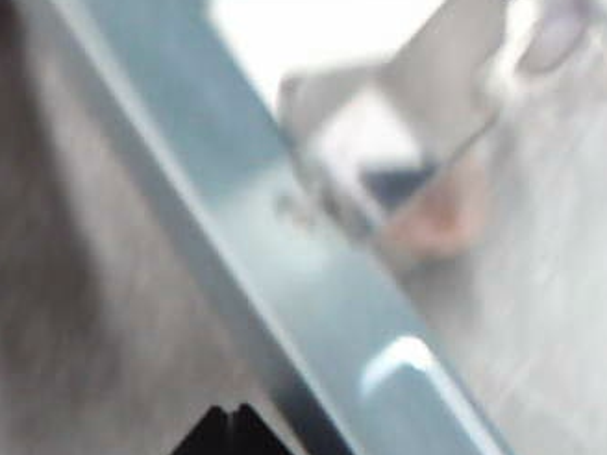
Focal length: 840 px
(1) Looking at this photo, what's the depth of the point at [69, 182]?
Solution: 164 mm
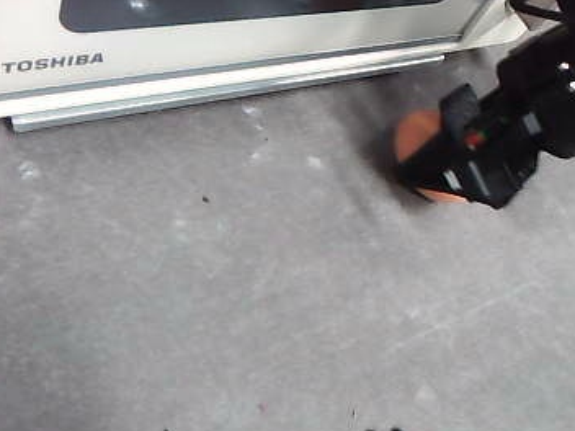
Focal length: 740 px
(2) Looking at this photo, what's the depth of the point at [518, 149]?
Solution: 368 mm
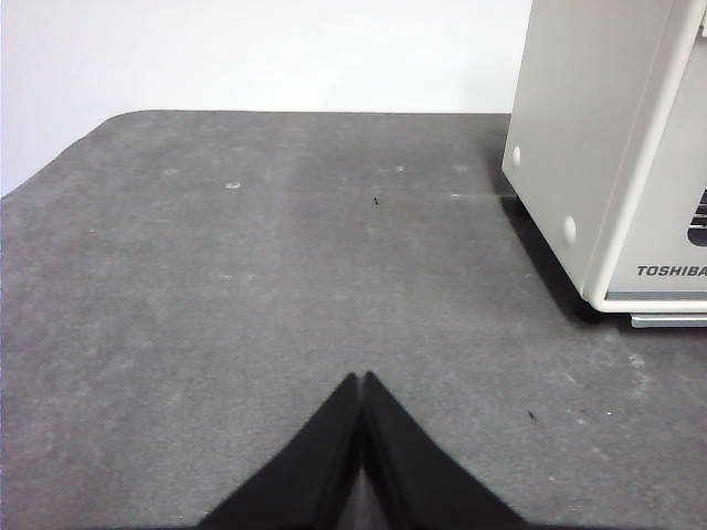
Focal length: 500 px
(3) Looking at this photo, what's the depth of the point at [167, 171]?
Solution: 530 mm
